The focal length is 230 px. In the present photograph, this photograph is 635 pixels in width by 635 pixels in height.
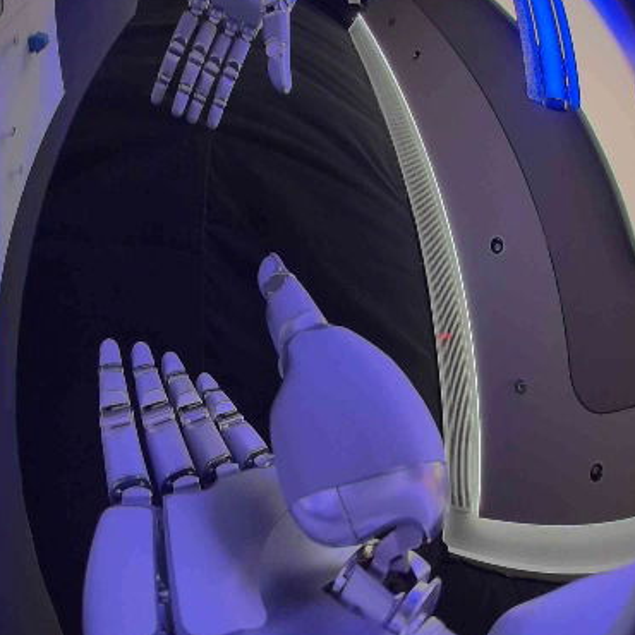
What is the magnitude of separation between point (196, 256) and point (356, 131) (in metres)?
1.18

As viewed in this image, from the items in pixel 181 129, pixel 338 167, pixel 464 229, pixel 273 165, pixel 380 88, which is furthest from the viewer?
pixel 380 88

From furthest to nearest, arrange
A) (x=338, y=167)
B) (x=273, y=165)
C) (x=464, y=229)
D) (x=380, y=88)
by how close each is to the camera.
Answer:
(x=380, y=88)
(x=464, y=229)
(x=338, y=167)
(x=273, y=165)

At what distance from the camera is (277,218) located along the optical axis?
27.43 inches

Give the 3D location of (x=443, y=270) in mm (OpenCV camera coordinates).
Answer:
(727, -218, 1234)

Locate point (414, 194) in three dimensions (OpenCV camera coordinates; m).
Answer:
(0.664, -0.655, 1.430)

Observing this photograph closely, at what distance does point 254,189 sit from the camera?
2.212ft

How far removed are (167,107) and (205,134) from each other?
0.545 ft

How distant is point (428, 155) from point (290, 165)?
3.793 feet

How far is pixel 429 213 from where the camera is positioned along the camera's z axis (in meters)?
1.35

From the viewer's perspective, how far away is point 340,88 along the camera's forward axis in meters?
1.34

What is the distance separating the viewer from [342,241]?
0.86m

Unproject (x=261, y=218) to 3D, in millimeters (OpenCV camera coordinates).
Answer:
(-163, -241, 662)

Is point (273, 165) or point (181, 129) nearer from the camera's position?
point (181, 129)

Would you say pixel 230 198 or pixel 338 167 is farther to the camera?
pixel 338 167

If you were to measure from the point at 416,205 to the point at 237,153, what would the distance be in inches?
46.50

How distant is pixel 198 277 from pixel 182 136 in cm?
40.8

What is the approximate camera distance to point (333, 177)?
94.4 cm

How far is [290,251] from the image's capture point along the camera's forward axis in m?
0.70

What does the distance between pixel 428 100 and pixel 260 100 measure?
4.327 feet

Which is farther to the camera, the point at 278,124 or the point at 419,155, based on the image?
the point at 419,155

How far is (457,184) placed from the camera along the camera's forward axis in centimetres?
124.8

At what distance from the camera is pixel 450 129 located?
125.2cm
